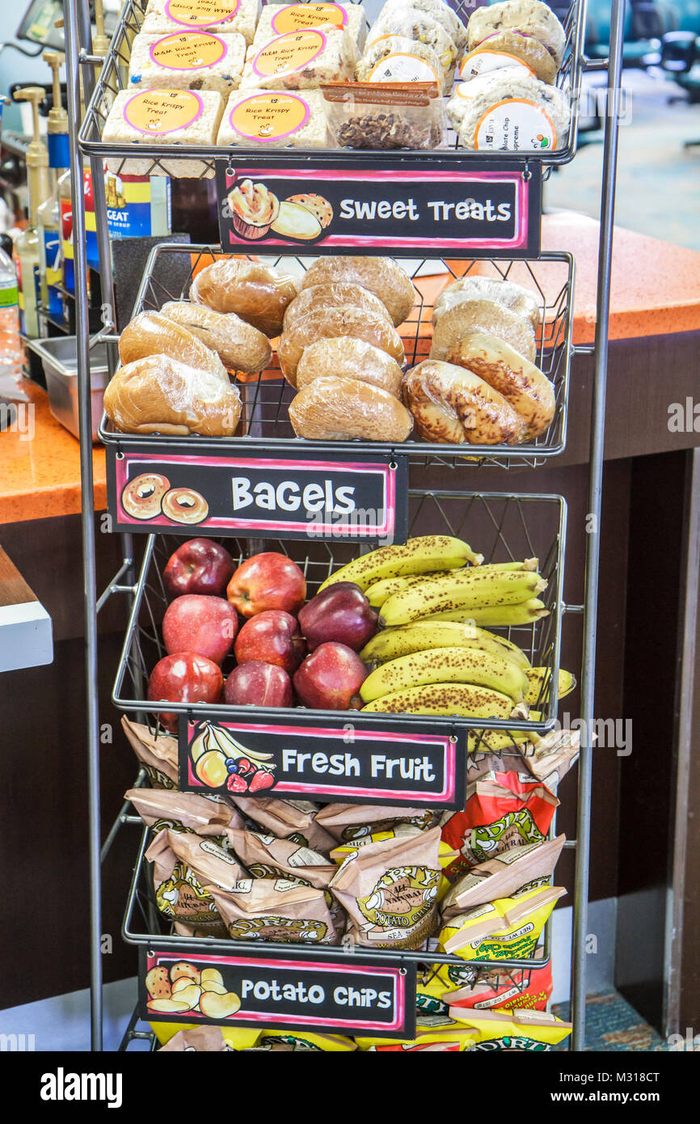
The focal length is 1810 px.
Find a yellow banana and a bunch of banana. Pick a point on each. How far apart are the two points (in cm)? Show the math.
Yellow banana: at (438, 640), depth: about 167.5 cm
Bunch of banana: at (406, 561), depth: about 176.0 cm
Difference in the image plane: about 7.7 cm
Depth difference = 176.0 - 167.5 = 8.5 cm
Straight-line distance = sqrt(difference in the image plane^2 + depth difference^2) = sqrt(7.7^2 + 8.5^2) = 11.5 cm
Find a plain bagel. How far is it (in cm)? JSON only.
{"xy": [348, 411], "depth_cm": 149.8}
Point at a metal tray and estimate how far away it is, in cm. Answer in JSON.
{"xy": [416, 345], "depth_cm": 174.0}
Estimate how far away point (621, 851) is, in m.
2.240
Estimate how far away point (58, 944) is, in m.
1.981
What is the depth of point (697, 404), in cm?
201.8
